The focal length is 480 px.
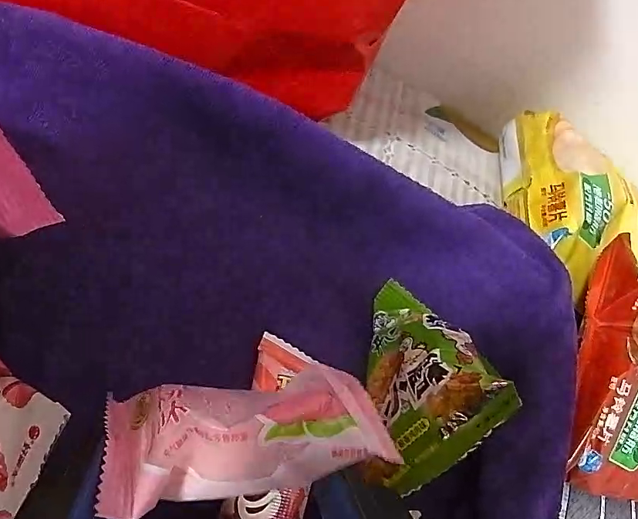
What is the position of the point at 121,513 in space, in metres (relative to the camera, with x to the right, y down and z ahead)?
(-0.039, 0.053, 0.082)

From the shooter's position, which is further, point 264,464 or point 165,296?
point 165,296

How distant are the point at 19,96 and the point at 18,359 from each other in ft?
0.37

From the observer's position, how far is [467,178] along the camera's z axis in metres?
0.27

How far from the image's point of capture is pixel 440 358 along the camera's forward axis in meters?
0.14

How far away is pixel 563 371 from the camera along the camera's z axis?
174 millimetres

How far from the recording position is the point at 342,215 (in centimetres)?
18.8

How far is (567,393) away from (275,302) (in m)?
0.12

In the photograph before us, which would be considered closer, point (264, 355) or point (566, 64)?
point (264, 355)

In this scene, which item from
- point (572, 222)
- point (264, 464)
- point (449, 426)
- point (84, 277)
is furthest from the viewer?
point (572, 222)

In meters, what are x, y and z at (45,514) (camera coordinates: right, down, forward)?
(-0.049, 0.047, 0.067)

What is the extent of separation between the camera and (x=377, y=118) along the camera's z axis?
26.5cm

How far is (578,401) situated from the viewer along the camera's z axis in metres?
0.18

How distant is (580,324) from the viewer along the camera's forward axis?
207 millimetres

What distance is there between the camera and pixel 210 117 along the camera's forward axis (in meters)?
0.18

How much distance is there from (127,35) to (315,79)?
88mm

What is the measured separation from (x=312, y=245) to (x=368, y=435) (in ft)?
0.32

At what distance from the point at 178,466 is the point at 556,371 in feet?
0.50

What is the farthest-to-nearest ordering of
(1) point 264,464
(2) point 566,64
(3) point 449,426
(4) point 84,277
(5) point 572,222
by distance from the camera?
(2) point 566,64
(5) point 572,222
(4) point 84,277
(3) point 449,426
(1) point 264,464

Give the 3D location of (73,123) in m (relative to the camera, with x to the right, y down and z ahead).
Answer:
(-0.097, -0.059, 0.170)

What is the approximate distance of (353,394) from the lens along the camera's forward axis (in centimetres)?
11.0

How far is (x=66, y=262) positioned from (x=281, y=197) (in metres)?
0.09
